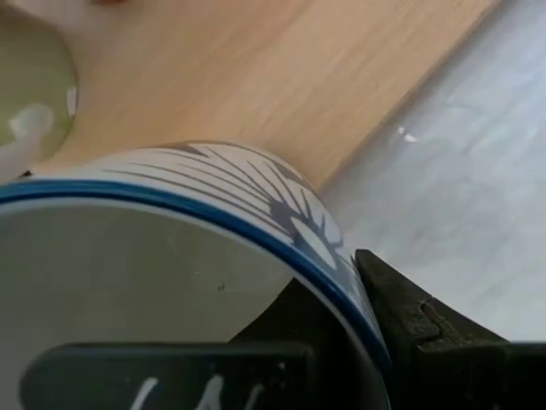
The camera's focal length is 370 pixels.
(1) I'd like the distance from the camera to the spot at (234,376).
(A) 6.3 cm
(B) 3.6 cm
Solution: B
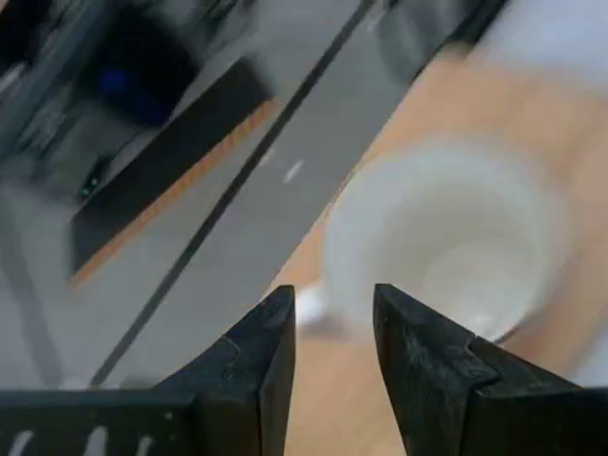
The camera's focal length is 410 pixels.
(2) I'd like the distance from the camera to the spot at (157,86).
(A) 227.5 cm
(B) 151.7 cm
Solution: A
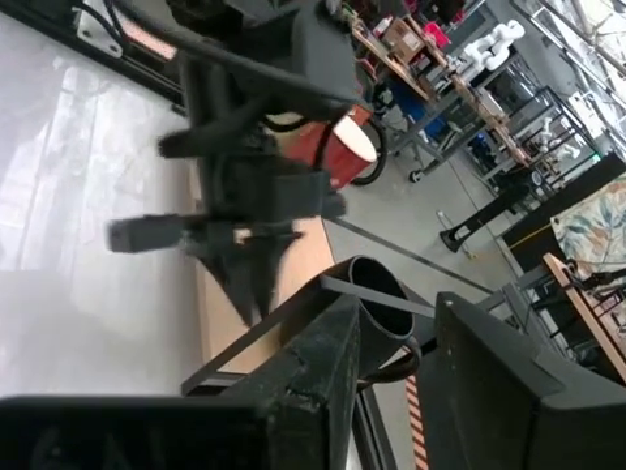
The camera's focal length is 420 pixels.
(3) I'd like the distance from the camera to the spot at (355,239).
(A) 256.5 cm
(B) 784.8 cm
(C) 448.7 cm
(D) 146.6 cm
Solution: A
